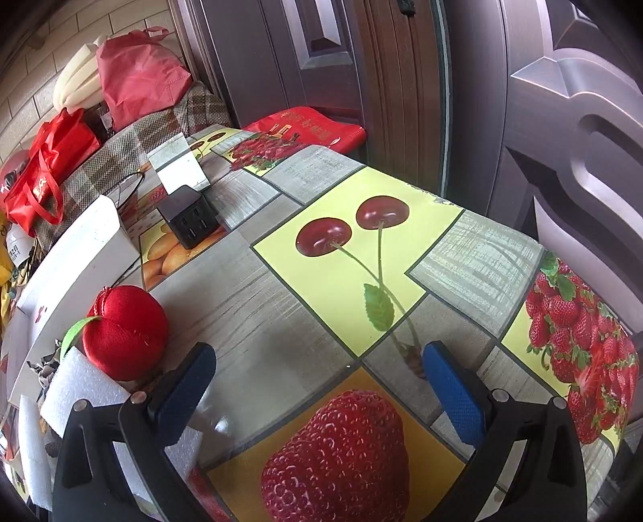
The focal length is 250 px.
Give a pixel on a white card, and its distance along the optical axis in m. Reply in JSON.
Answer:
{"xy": [181, 167], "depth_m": 0.267}

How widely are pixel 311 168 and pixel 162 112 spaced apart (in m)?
0.566

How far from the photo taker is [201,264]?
7.45 inches

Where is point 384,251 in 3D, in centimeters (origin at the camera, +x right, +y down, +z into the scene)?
(4.0, -1.3, 14.9)

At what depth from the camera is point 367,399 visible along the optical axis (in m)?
0.101

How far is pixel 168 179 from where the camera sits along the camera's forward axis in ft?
0.869

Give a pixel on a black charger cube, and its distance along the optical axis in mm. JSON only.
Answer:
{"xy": [189, 217], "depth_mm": 191}

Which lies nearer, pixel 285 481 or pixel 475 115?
pixel 285 481

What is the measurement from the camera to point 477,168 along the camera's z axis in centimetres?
32.8

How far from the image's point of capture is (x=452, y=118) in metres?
0.229

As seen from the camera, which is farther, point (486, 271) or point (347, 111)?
point (347, 111)

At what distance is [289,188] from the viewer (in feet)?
0.723

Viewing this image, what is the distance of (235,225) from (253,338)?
0.385 feet

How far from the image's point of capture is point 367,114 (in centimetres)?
45.7

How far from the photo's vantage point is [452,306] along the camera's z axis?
4.55 inches

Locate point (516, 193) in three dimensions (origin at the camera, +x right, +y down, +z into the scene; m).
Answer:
(0.324, -0.129, 0.296)

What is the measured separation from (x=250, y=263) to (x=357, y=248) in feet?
0.249

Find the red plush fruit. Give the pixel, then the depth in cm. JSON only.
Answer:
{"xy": [125, 333], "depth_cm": 10.7}

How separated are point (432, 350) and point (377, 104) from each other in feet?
1.072

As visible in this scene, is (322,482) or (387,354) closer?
(322,482)
